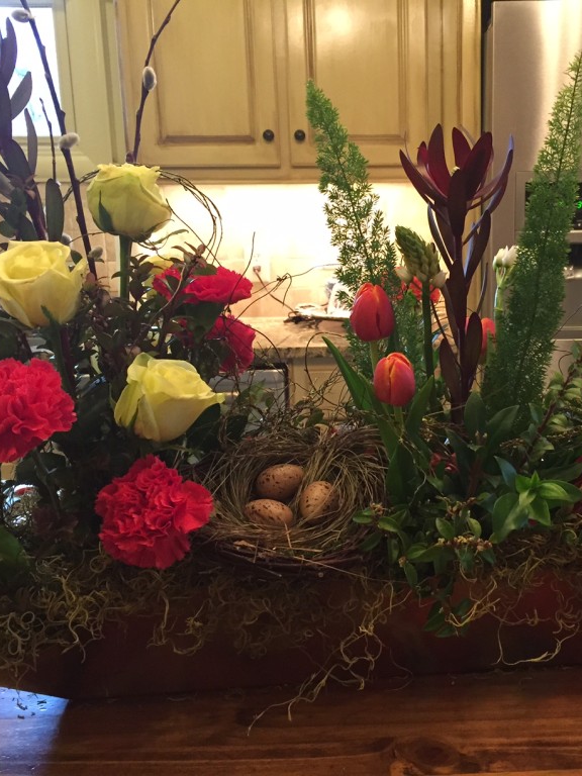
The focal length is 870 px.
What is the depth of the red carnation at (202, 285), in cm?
63.0
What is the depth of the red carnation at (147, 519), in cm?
58.5
